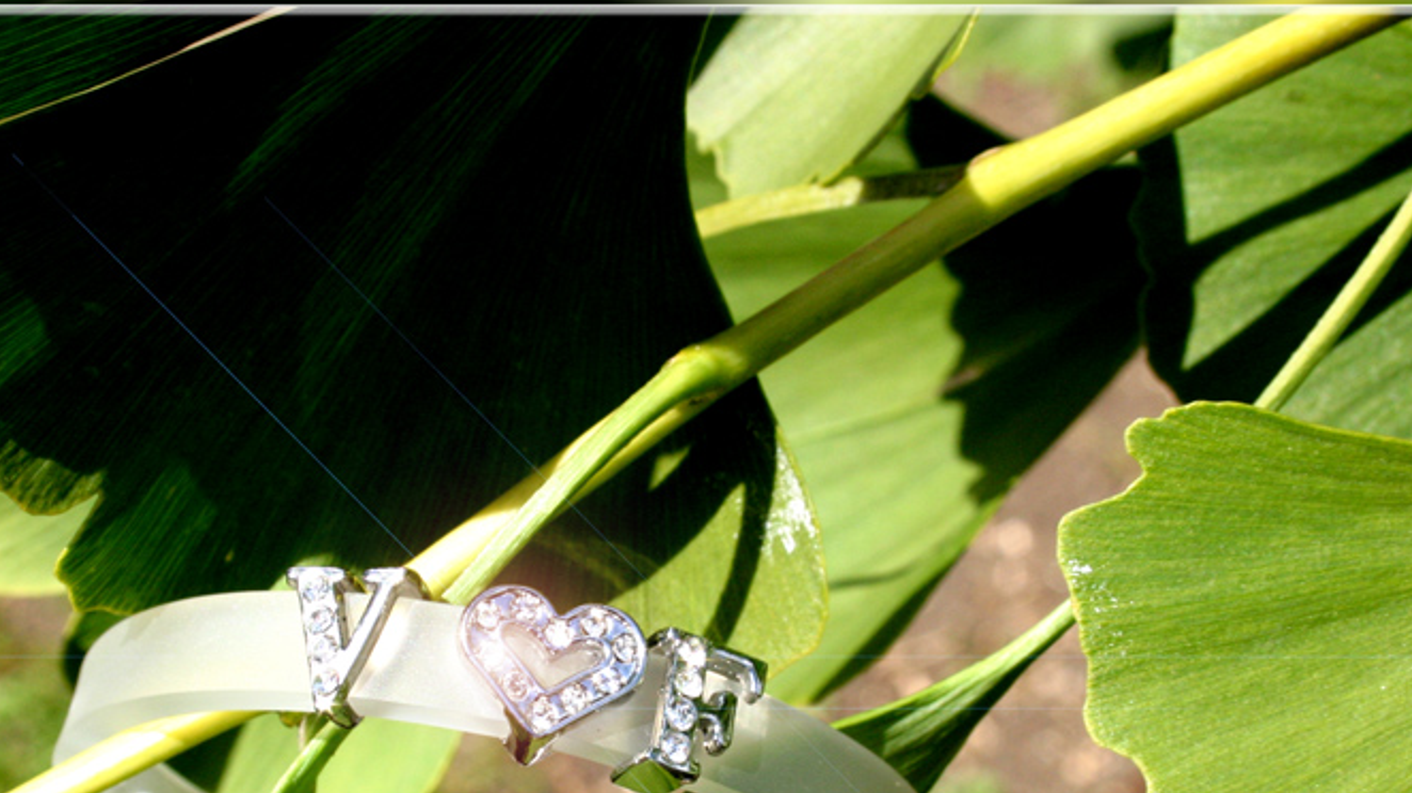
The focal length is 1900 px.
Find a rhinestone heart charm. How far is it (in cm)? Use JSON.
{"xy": [549, 661], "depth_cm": 13.3}
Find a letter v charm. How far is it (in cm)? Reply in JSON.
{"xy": [338, 632], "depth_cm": 13.6}
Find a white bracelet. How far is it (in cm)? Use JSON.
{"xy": [510, 702], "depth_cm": 13.2}
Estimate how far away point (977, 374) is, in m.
0.175
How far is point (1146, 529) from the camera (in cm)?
13.3
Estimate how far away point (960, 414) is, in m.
0.175
